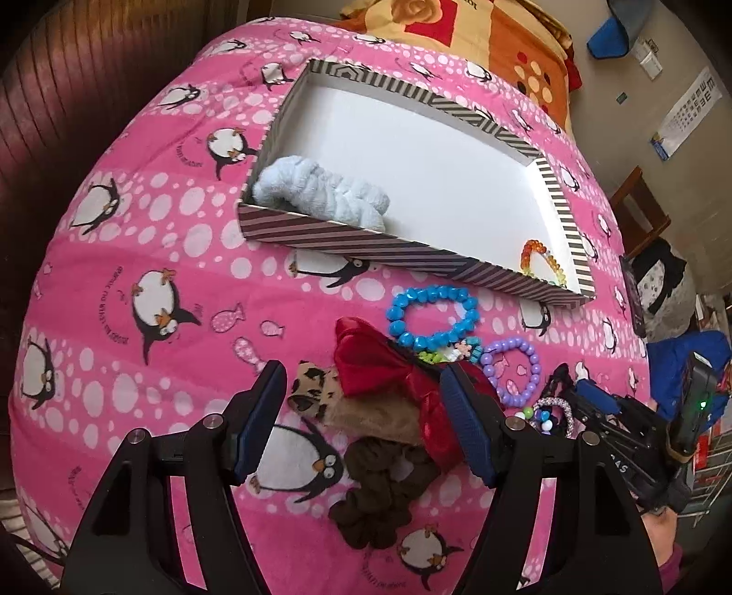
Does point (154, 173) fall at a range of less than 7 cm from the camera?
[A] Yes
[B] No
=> [B] No
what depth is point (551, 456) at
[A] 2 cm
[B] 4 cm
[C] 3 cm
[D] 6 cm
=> [D] 6 cm
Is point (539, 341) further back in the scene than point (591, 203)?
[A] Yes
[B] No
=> [B] No
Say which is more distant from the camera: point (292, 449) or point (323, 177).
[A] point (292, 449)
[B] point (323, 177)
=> [B] point (323, 177)
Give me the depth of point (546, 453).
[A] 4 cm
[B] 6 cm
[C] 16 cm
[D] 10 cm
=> [B] 6 cm
